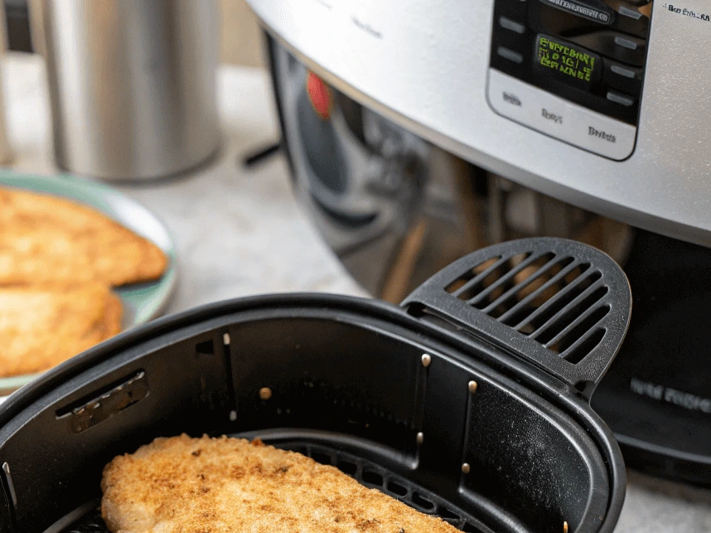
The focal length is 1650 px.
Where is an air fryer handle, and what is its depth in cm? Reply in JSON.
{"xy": [537, 304], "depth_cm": 74.4}
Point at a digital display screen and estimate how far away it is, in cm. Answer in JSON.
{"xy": [567, 62], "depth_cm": 68.1}
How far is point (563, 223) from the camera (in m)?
0.736
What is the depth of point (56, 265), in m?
0.915
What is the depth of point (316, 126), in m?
0.847
